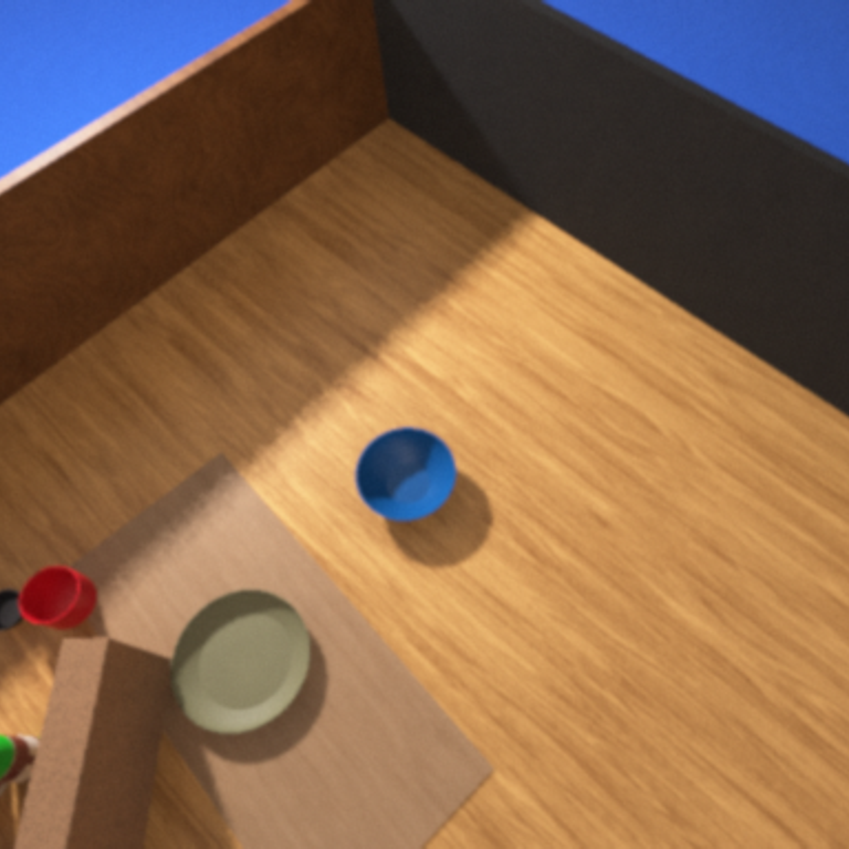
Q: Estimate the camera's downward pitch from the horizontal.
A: About 63°.
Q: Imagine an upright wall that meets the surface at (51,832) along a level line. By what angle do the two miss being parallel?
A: About 90°.
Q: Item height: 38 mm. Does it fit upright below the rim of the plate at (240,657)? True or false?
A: False.
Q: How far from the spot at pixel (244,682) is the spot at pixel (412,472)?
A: About 339 mm.
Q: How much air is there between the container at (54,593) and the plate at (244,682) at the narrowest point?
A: About 131 mm.
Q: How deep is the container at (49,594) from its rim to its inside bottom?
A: About 43 mm.
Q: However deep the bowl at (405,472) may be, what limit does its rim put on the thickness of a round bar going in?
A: About 130 mm.
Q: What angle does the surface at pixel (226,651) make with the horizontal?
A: About 0°.
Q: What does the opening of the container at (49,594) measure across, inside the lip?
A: About 68 mm.
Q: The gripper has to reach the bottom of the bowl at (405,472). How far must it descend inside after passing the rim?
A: About 40 mm.
